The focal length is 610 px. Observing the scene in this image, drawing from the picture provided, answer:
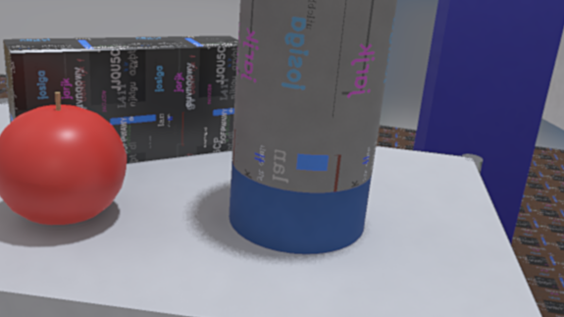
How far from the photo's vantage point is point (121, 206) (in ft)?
1.286

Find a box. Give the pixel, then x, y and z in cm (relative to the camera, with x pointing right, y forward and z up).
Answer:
[134, 87], at (-10.4, 43.4, 5.0)

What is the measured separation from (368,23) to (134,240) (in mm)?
180

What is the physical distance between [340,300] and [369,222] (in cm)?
9.2

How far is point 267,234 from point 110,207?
0.107 meters

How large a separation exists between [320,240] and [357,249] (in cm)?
2.7

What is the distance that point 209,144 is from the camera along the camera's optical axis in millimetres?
480

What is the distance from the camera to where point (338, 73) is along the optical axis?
314 millimetres

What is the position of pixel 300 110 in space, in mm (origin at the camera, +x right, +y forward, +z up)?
(10, 321, 26)

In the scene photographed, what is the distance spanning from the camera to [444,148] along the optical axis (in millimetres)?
2248

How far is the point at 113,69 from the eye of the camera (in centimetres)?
42.2

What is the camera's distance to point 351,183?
0.346m

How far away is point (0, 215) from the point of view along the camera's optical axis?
37.1 centimetres

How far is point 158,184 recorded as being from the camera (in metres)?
0.426

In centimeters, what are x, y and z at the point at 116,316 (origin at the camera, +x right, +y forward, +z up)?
(-8.0, 30.1, -7.7)
